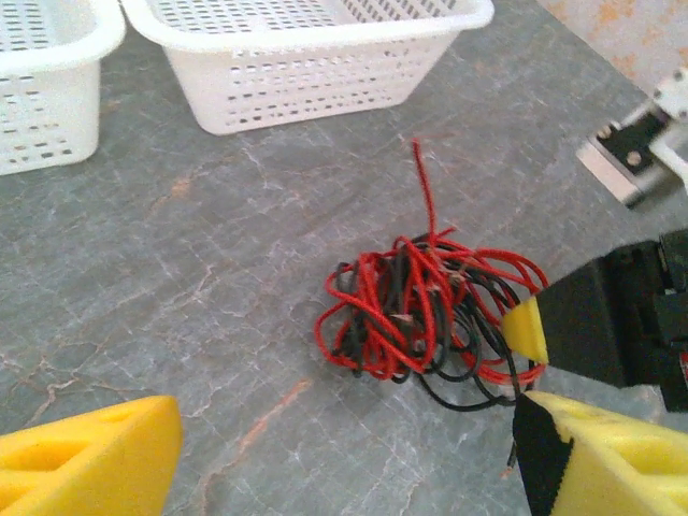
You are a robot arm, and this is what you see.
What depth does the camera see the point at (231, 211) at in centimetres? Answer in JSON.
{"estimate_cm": 30.2}
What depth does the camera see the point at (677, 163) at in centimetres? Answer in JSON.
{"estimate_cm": 17.8}
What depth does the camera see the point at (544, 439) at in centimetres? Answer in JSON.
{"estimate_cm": 8.0}
